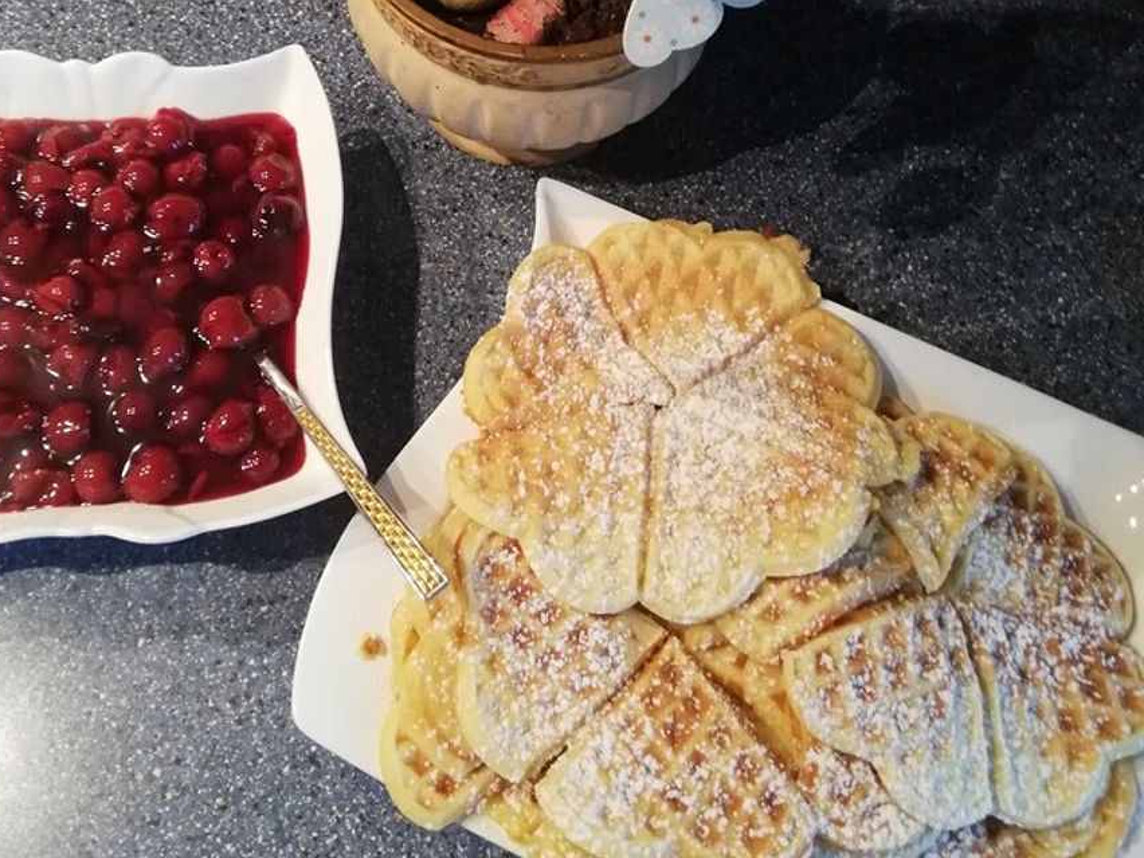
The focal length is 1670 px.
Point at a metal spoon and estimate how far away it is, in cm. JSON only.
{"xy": [363, 492], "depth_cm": 58.9}
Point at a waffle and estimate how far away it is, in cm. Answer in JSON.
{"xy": [760, 471], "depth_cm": 57.4}
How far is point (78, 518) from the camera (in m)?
0.587
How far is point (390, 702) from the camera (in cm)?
58.5
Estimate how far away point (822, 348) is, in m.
0.604
